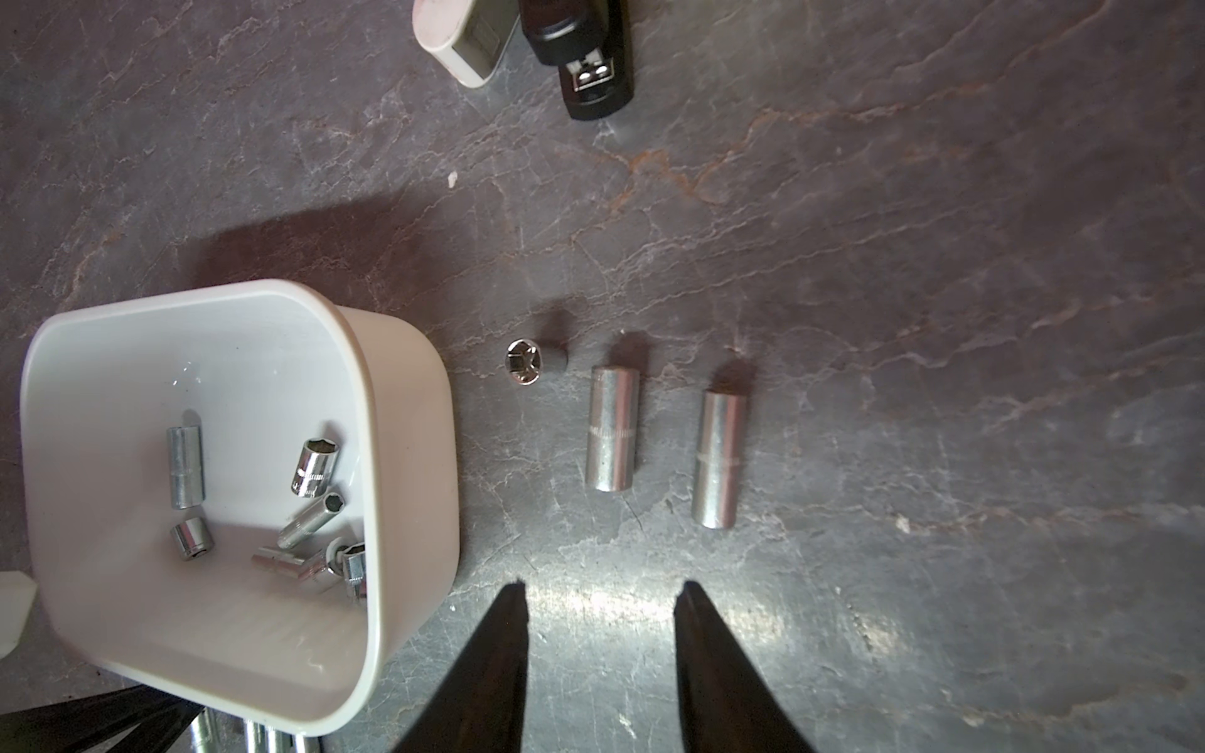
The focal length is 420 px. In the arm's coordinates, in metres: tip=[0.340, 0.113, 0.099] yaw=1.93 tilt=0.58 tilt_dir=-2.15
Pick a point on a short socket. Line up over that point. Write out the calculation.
Short socket: pixel (320, 450)
Where the gripper would land: (672, 499)
Error right in the picture: about -0.192 m
Error up in the picture: about 0.007 m
Picture right, in the arm's axes = (cos(yaw), sin(yaw)) = (cos(1.93), sin(1.93)) = (-0.352, 0.936)
Picture up, in the arm's axes = (-sin(yaw), cos(yaw)) = (-0.936, -0.352)
Move = error right * picture right + error up * picture up = -0.192 * (-0.352, 0.936) + 0.007 * (-0.936, -0.352) = (0.061, -0.182) m
Target = tip + move = (0.340, 0.113) + (0.061, -0.182) = (0.401, -0.069) m
Distance to move = sqrt(0.061^2 + (-0.182)^2) = 0.192 m
Lined up before moving (within 0.02 m)? 0.192 >= 0.02, so no
